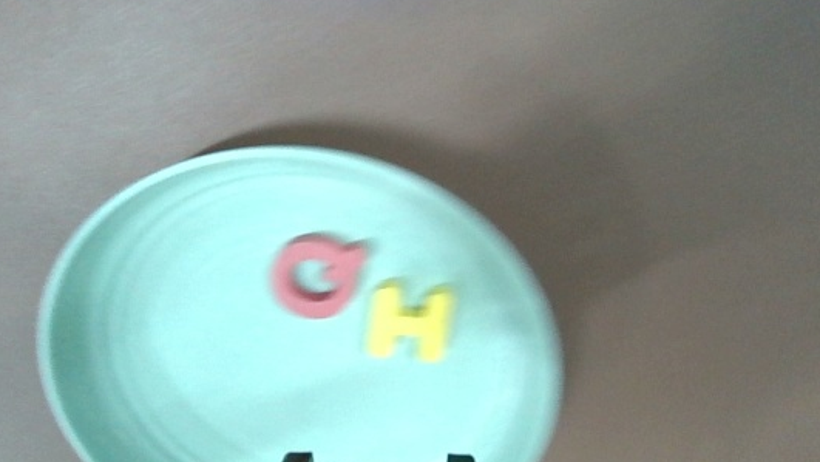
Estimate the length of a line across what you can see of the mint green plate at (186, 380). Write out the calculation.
Real size ~ 19.2 cm
Opposite edges: (38, 358), (549, 314)
Size in the image = sqrt((549 - 38)**2 + (358 - 314)**2) = 513 px
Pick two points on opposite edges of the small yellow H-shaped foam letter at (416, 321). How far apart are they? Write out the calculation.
Real size ~ 3.2 cm
Opposite edges: (369, 316), (449, 326)
Size in the image = sqrt((449 - 369)**2 + (326 - 316)**2) = 81 px
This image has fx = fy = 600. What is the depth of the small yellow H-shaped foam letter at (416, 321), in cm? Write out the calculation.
Distance from the camera = focal length * real size / size in the image = 600 * 3.2 / 81 = 23.7 cm
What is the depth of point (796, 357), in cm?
26.0
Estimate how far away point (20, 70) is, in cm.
20.6
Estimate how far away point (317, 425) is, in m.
0.27
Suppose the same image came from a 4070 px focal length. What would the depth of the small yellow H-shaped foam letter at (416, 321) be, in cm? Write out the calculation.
Distance from the camera = focal length * real size / size in the image = 4070 * 3.2 / 81 = 160.8 cm
